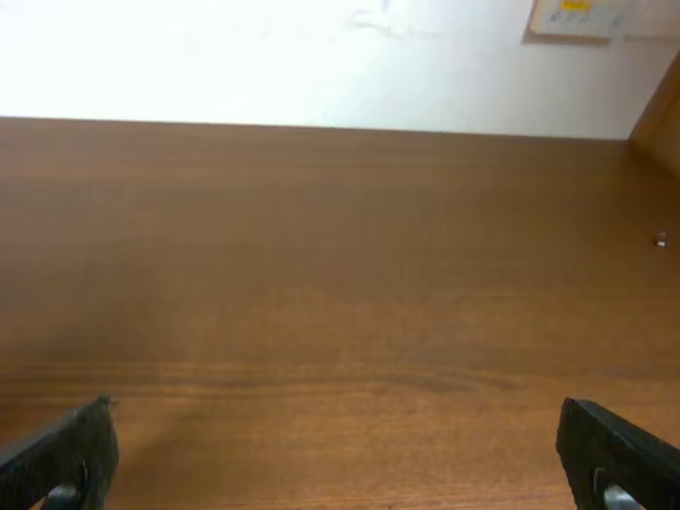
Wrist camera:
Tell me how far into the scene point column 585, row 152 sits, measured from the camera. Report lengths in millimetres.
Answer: 652 mm.
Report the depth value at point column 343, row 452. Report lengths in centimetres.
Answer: 27.9 cm.
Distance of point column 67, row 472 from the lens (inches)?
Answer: 3.1 in.
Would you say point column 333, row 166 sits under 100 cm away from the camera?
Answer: Yep.
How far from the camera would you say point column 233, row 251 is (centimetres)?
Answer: 41.6 cm.
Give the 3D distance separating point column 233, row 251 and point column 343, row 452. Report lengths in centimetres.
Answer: 20.9 cm.
